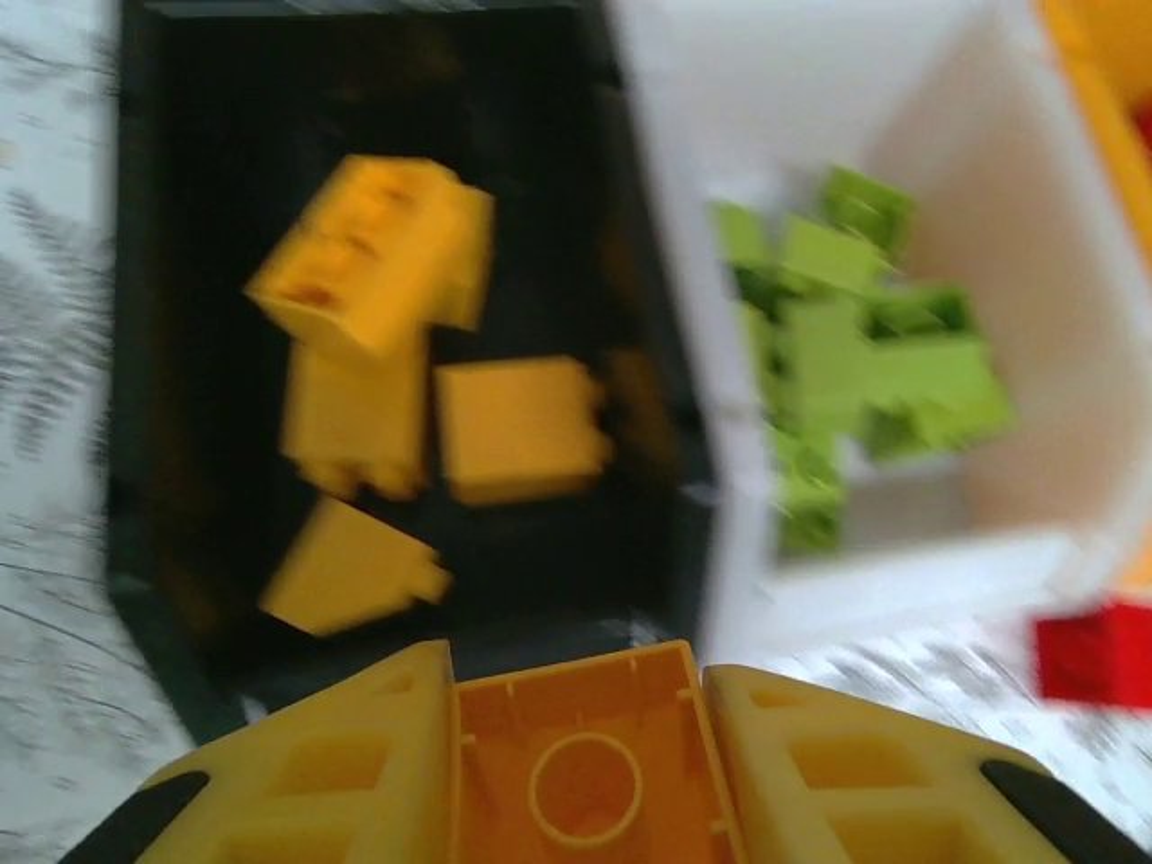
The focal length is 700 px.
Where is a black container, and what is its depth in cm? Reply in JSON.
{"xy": [245, 98], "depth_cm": 18.5}
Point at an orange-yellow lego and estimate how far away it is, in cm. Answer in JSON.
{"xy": [522, 440], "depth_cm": 18.8}
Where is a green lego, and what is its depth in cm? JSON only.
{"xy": [866, 207], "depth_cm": 23.4}
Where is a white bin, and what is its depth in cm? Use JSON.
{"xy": [938, 98], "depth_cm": 22.2}
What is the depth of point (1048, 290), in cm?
19.3
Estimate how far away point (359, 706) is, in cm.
7.7
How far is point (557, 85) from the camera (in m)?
0.198
